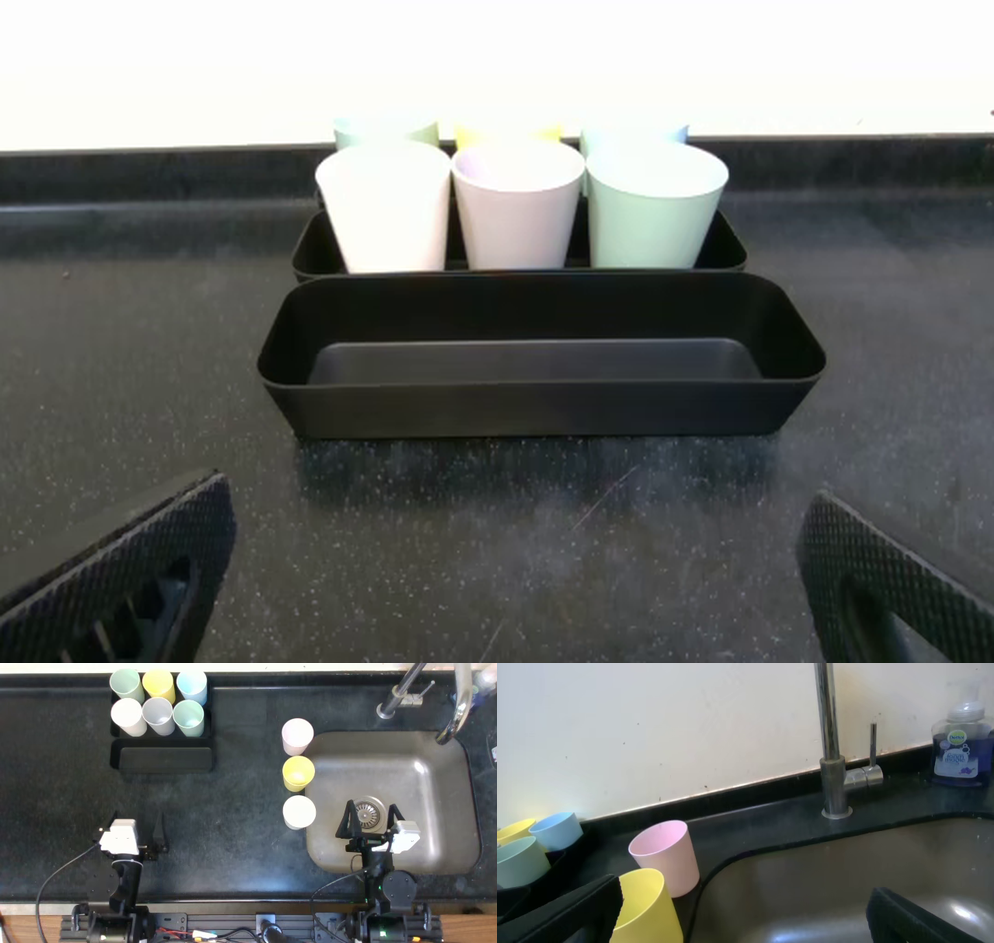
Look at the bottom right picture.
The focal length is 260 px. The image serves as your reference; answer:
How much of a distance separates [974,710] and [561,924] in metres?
0.583

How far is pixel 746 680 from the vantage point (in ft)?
1.453

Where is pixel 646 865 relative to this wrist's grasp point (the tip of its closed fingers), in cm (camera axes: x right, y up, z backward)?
(-12.3, -4.0, -22.1)

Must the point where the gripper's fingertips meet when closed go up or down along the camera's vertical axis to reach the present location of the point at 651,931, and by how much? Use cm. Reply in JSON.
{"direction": "down", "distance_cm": 7.8}

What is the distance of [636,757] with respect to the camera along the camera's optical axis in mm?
499

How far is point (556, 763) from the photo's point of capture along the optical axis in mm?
504

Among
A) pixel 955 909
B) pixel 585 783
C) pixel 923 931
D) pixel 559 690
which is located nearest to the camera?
pixel 923 931

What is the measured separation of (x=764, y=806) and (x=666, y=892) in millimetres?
307

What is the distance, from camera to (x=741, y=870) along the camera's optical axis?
1.275 feet

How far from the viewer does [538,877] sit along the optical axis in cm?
41.4

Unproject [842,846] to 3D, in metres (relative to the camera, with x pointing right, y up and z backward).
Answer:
(0.145, -0.061, -0.373)

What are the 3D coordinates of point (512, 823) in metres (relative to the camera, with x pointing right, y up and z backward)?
(-0.512, -0.040, -0.559)

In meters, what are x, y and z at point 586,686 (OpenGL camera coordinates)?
(-0.280, 0.211, -0.448)

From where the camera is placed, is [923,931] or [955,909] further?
[955,909]

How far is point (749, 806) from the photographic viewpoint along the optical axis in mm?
526

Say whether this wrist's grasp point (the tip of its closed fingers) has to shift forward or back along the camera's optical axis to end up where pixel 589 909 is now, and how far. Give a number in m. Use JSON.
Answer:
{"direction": "back", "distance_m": 0.020}

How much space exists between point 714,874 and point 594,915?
0.302 meters

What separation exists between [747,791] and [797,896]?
0.221 meters

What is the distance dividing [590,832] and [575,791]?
9.0 centimetres

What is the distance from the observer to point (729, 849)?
1.369ft

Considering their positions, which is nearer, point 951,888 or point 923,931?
point 923,931

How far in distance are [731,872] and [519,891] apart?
321 mm

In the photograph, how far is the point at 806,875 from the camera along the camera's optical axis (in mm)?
385

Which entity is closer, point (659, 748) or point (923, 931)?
point (923, 931)

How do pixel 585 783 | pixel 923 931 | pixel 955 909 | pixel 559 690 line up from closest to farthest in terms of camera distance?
pixel 923 931 → pixel 955 909 → pixel 559 690 → pixel 585 783

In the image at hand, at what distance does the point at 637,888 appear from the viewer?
279mm

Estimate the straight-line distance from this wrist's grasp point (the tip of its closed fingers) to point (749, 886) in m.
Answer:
0.303
